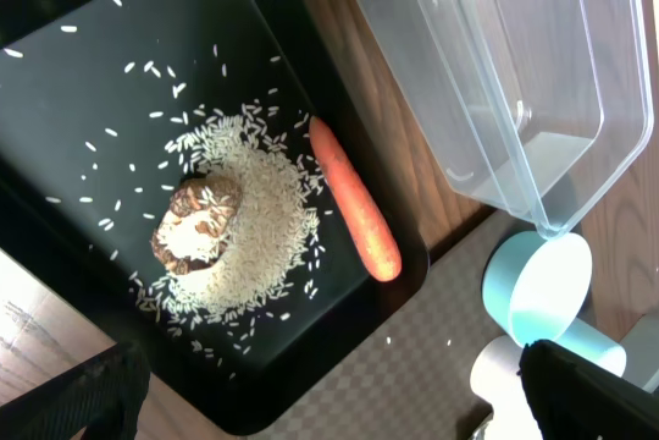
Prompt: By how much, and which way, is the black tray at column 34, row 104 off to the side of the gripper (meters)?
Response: left 0.152 m

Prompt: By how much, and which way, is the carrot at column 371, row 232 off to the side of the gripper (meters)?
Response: right 0.025 m

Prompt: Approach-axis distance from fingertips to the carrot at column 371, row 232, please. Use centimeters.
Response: approximately 18.4 cm

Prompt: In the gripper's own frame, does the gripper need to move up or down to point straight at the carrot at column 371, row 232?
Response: down

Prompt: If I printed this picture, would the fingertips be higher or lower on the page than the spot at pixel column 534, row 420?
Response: higher

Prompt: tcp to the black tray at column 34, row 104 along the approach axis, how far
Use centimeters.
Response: approximately 13.2 cm

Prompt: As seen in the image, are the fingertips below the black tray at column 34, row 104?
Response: yes

